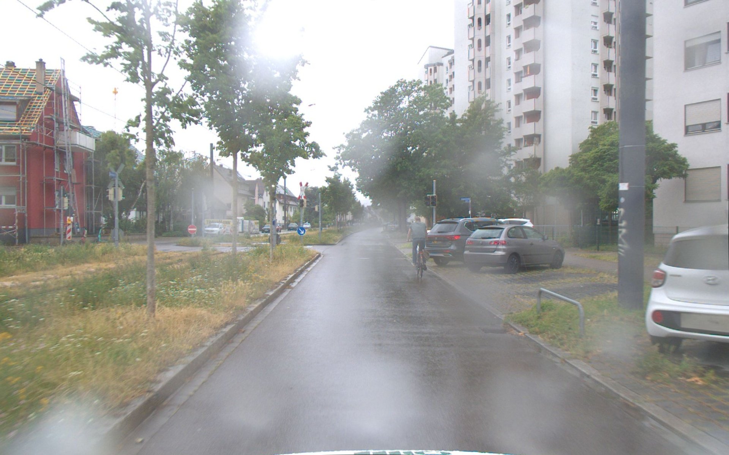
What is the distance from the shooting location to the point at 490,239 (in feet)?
60.8

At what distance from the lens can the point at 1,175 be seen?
130 feet

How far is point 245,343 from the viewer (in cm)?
773

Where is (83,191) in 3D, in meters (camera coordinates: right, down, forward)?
(-23.59, -2.55, 50.35)

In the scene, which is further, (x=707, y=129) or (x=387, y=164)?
(x=387, y=164)

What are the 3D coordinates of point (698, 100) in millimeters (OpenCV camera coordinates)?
(14406, -5173, 26919)

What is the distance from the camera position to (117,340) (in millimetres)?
5879

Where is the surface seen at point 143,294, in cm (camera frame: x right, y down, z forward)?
(-356, 105, 963)

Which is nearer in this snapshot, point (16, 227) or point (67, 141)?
point (16, 227)

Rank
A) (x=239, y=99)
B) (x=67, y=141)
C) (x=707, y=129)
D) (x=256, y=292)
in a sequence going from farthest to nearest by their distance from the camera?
(x=67, y=141), (x=707, y=129), (x=239, y=99), (x=256, y=292)

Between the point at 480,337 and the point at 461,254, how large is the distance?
1301cm

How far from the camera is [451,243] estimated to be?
21361mm

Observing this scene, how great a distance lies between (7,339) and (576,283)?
42.9 ft

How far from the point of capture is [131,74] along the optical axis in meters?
7.94

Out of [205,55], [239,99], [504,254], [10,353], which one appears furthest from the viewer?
[504,254]

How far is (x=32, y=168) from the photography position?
4084 centimetres

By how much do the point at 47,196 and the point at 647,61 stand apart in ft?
141

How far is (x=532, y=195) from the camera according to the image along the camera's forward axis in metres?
71.9

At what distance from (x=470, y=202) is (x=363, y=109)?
1743 centimetres

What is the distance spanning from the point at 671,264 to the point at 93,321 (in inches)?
267

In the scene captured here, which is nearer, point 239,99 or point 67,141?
point 239,99

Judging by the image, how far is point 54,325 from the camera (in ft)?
24.6

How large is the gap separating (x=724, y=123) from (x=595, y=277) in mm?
14425
